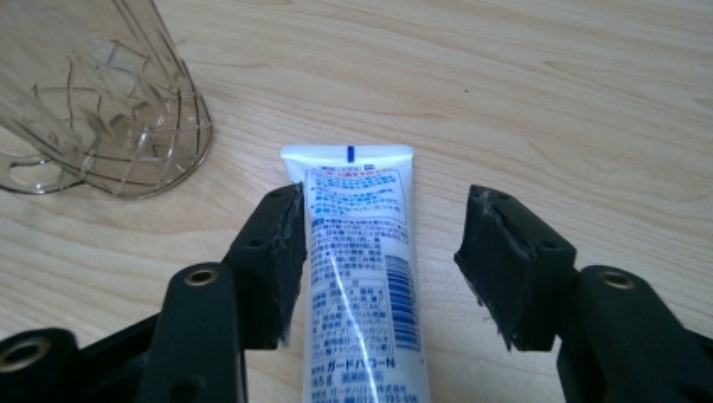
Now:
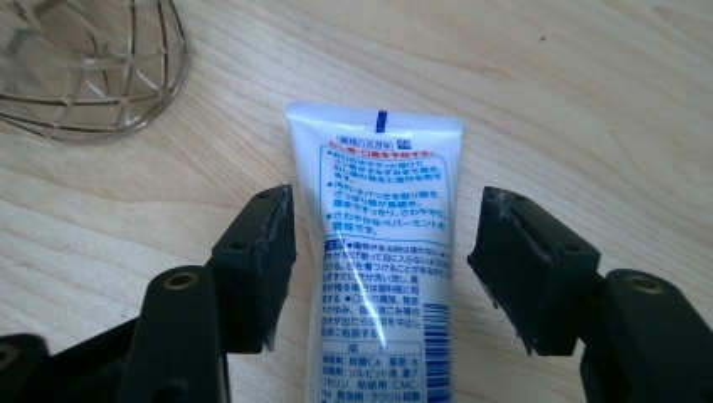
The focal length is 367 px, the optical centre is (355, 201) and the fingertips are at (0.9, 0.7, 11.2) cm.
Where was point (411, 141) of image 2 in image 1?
[374, 165]
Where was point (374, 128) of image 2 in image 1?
[346, 159]
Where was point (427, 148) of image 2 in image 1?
[386, 167]
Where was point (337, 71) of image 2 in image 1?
[318, 130]
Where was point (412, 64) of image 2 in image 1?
[373, 119]
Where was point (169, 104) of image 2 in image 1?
[199, 166]
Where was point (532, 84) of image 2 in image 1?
[463, 120]
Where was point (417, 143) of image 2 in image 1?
[379, 165]
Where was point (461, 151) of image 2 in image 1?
[413, 170]
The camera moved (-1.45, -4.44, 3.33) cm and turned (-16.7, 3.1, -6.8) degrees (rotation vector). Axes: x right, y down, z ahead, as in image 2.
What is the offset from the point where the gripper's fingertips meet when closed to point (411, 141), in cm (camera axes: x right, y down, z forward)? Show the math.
Match in image 1: (374, 165)
Lens distortion: small
With the camera's turn undone = (374, 165) rotated by (16.7, -3.1, 6.8) degrees = (366, 52)
Disparity in y = 52 - 141 = -89 px
Pixels from centre = 52 - 201 = -149 px
Depth = (focal length * move down - pixels from centre * move ahead) / disparity = (367 * (-4.44) - (-149) * 3.33) / (-89) = (-1629.48 - (-496.17)) / (-89) = -1133.31 / (-89) = 12.7 cm
Right of the camera = (x - centre x) * depth / focal length = (411 - 355) * 12.7 / 367 = 1.9 cm
Down from the camera = (y - centre y) * depth / focal length = (141 - 201) * 12.7 / 367 = -2.1 cm
Offset = (right, down, depth) - fingertips = (1.9, -2.1, 12.7) - (0.9, 0.7, 11.2) = (1.0, -2.8, 1.5) cm
Between the fingers? no
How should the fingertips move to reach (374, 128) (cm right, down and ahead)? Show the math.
Match in image 1: (346, 159)
Lens distortion: small
With the camera's turn undone = (346, 159) rotated by (16.7, -3.1, 6.8) degrees = (337, 41)
Disparity in y = 41 - 128 = -87 px
Pixels from centre = 41 - 201 = -160 px
Depth = (focal length * move down - pixels from centre * move ahead) / disparity = (367 * (-4.44) - (-160) * 3.33) / (-87) = (-1629.48 - (-532.8)) / (-87) = -1096.68 / (-87) = 12.6 cm
Right of the camera = (x - centre x) * depth / focal length = (374 - 355) * 12.6 / 367 = 0.7 cm
Down from the camera = (y - centre y) * depth / focal length = (128 - 201) * 12.6 / 367 = -2.5 cm
Offset = (right, down, depth) - fingertips = (0.7, -2.5, 12.6) - (0.9, 0.7, 11.2) = (-0.2, -3.2, 1.4) cm
Between the fingers? no
